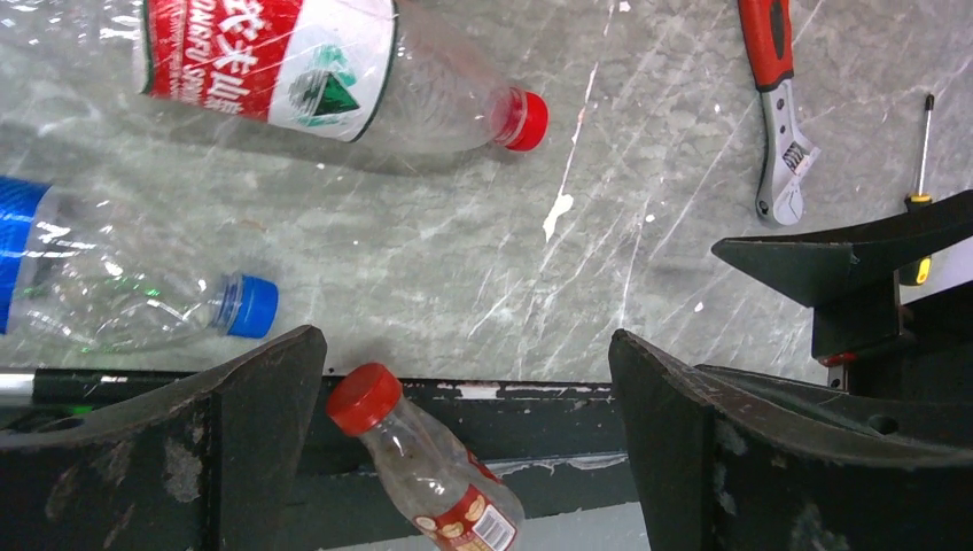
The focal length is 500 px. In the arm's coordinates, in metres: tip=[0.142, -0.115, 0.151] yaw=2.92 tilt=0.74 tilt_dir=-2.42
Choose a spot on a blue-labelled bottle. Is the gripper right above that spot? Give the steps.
Blue-labelled bottle: at (113, 287)
Where the gripper would land: (349, 238)
Gap right in the picture ≈ -0.108 m
Gap up in the picture ≈ -0.012 m
Picture right, in the arm's axes = (cos(yaw), sin(yaw)) = (cos(2.92), sin(2.92)) = (-0.976, 0.220)
Picture up, in the arm's axes = (-sin(yaw), cos(yaw)) = (-0.220, -0.976)
Move = gap right × picture right + gap up × picture up = -0.108 × (-0.976, 0.220) + (-0.012) × (-0.220, -0.976) = (0.108, -0.012) m
New position = tip + move = (0.142, -0.115) + (0.108, -0.012) = (0.250, -0.127) m
Distance to move = √(0.108² + (-0.012)²) = 0.109 m
Lined up (within 0.02 m)? 0.109 ≥ 0.02, so no
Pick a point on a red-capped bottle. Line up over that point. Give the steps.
Red-capped bottle: at (464, 510)
Where the gripper would land: (349, 238)
Gap right in the picture ≈ 0.040 m
Gap up in the picture ≈ -0.152 m
Picture right, in the arm's axes = (cos(yaw), sin(yaw)) = (cos(2.92), sin(2.92)) = (-0.976, 0.220)
Picture up, in the arm's axes = (-sin(yaw), cos(yaw)) = (-0.220, -0.976)
Move = gap right × picture right + gap up × picture up = 0.040 × (-0.976, 0.220) + (-0.152) × (-0.220, -0.976) = (-0.006, 0.157) m
New position = tip + move = (0.142, -0.115) + (-0.006, 0.157) = (0.136, 0.042) m
Distance to move = √((-0.006)² + 0.157²) = 0.157 m
Already lined up (within 0.02 m)? 0.157 ≥ 0.02, so no
